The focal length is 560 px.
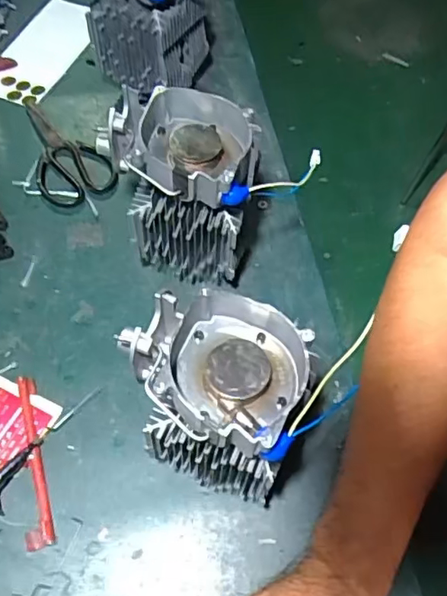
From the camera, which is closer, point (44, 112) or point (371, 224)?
point (44, 112)

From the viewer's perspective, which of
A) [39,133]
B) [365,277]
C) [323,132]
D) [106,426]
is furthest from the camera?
[323,132]

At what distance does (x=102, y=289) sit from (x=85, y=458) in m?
0.206

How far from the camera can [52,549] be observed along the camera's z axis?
0.555m

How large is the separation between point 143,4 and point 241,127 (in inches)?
8.54

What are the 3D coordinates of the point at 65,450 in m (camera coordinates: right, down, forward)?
(-0.165, 0.161, 0.599)

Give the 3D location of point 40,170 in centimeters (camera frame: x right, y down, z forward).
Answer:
(-24.6, -17.2, 77.1)

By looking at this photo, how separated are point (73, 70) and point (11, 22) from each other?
0.179m

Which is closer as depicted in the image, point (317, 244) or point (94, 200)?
point (94, 200)

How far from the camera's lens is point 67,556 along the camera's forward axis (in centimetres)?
55.3

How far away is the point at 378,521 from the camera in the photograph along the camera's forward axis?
12.97 inches

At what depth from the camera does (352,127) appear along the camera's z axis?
77.75 inches

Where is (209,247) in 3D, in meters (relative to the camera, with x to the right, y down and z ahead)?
(-0.015, -0.056, 0.622)

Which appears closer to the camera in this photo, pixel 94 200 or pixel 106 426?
pixel 106 426

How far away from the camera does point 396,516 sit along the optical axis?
32.7 centimetres

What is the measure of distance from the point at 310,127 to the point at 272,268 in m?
1.279

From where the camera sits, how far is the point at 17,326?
2.203ft

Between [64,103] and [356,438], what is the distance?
2.269 ft

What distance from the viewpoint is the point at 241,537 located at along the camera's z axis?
0.566 m

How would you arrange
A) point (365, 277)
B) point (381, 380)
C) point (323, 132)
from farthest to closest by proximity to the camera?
point (323, 132) → point (365, 277) → point (381, 380)

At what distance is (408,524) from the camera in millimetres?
324

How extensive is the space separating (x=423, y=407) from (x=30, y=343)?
477 mm

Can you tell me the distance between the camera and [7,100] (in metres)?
0.832
